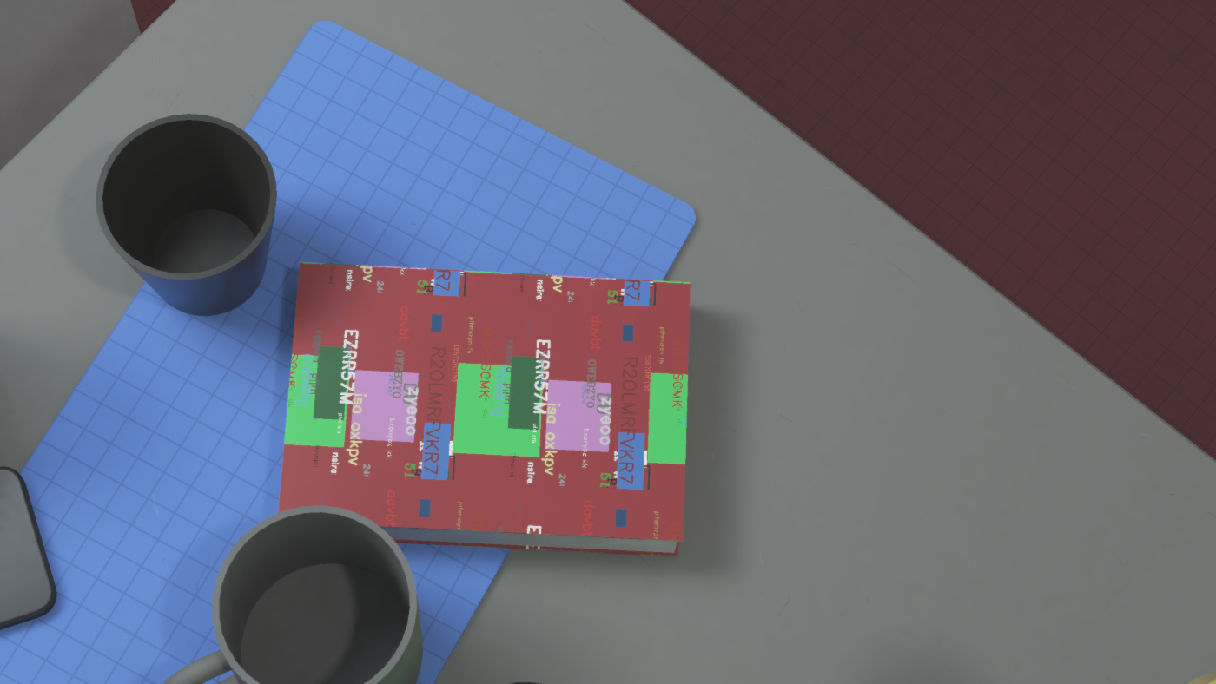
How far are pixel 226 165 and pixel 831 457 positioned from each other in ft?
1.046

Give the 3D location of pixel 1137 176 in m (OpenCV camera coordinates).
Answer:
(0.497, -0.155, 2.189)

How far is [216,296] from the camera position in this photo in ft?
3.552

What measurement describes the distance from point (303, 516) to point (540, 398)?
0.140 metres

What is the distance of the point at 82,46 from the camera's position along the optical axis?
1862 millimetres

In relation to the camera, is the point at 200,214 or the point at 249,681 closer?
the point at 249,681

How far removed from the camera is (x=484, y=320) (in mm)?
1095

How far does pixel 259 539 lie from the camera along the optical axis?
99.9cm

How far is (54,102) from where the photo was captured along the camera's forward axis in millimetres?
1888

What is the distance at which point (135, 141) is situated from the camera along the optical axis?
1.062 m

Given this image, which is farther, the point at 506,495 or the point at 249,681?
the point at 506,495

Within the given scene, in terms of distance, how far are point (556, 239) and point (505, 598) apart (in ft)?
0.593

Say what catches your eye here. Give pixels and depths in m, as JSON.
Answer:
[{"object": "cup", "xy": [190, 210], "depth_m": 1.132}]

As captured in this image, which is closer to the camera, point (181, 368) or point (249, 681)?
point (249, 681)

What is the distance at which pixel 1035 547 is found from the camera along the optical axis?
1106 mm

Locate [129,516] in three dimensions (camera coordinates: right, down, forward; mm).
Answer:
(-223, 82, 1086)

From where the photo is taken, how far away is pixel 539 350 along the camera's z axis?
1.091 m

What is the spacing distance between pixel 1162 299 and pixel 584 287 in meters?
1.171
